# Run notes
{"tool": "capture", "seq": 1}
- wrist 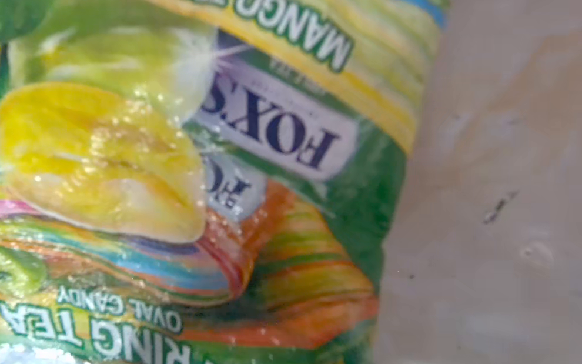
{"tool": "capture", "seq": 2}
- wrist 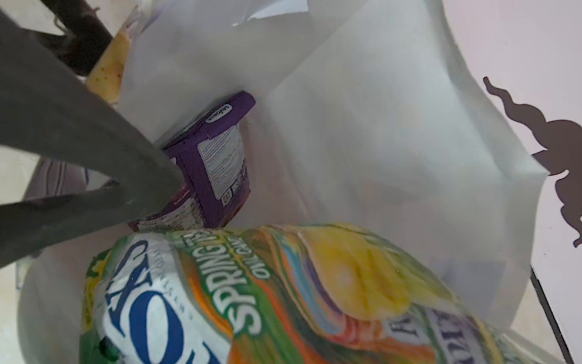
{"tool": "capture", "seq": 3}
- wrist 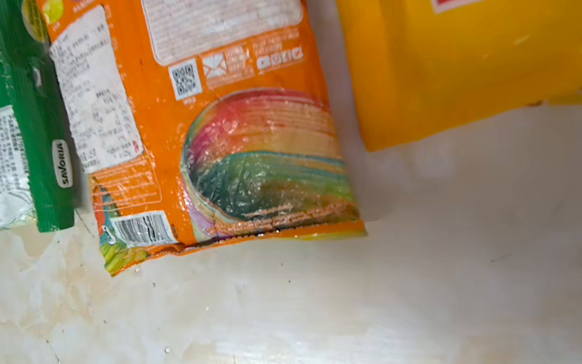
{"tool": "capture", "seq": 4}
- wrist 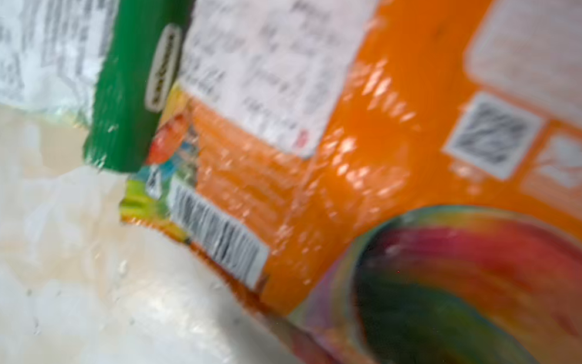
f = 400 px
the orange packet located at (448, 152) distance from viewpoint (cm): 8
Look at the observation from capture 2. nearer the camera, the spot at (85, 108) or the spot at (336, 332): spot at (85, 108)
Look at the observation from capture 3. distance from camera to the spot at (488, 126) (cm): 14
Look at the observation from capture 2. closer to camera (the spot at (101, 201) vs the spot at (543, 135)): spot at (101, 201)
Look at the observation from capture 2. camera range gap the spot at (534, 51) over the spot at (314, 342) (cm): 46
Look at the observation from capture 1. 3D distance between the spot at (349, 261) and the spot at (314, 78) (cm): 3
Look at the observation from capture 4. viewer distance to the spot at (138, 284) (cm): 13
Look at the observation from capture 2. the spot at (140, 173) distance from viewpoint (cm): 10
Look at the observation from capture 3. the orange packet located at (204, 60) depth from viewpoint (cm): 14
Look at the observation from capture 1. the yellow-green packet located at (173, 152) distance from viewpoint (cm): 7
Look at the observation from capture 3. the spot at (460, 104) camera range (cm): 11
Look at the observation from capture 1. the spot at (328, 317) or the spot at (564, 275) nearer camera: spot at (328, 317)
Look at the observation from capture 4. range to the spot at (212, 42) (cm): 10
